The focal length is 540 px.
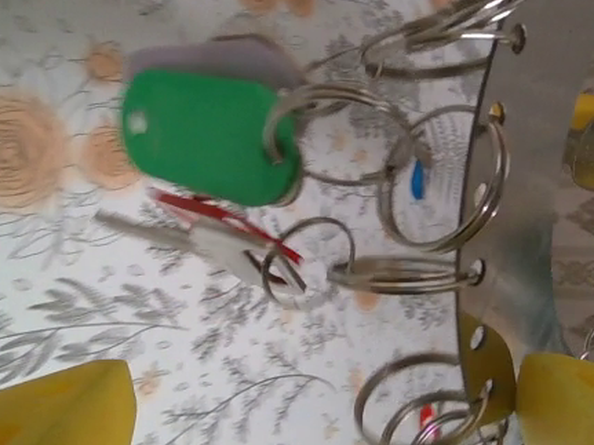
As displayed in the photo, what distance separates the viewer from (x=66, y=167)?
0.21 meters

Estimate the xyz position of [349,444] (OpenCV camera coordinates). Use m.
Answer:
(0.035, 0.148, 0.367)

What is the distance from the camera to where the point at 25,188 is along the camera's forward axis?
0.637 feet

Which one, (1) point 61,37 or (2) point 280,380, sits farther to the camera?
(2) point 280,380

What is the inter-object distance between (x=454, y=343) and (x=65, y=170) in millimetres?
423

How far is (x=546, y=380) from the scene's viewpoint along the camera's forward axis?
0.270ft

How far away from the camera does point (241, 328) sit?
0.934 ft

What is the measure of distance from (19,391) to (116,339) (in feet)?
0.49

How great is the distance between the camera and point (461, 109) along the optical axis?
0.56 meters

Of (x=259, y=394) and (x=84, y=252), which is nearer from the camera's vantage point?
(x=84, y=252)

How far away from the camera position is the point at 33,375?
0.20 meters

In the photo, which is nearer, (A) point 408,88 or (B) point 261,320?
(B) point 261,320

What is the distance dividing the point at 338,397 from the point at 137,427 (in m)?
0.16

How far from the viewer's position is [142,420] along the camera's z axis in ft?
0.77

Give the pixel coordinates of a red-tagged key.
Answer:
(222, 239)

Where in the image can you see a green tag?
[206, 134]

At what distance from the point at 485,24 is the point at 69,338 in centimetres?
18.8

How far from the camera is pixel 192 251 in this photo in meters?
0.26

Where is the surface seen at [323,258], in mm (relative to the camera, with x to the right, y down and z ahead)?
(17, 23, 347)
